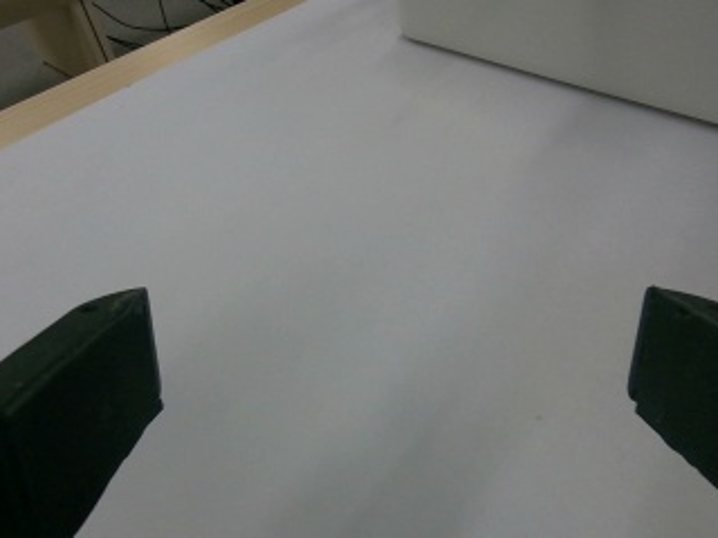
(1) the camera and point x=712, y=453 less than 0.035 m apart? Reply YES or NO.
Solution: NO.
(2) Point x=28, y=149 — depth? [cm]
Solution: 31.9 cm from the camera.
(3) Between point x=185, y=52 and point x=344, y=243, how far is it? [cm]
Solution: That's roughly 30.0 cm.
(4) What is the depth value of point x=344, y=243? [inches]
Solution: 10.0 in or so.
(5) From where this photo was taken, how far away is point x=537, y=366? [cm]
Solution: Looks like 20.3 cm.
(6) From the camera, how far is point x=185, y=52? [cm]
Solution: Its depth is about 43.8 cm.
